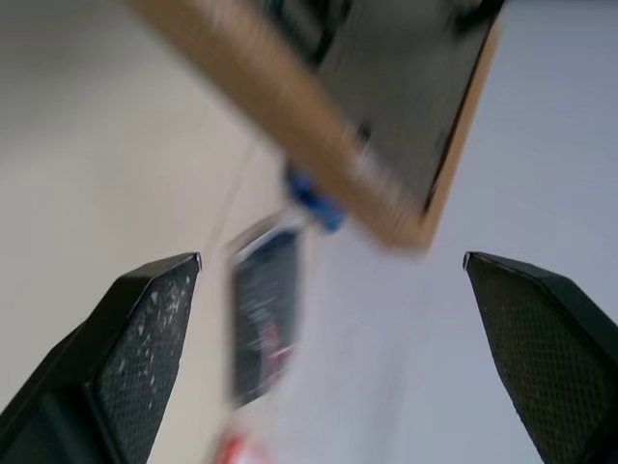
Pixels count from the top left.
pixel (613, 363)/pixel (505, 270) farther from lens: pixel (505, 270)
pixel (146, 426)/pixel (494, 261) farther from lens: pixel (494, 261)
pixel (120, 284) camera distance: 72 mm
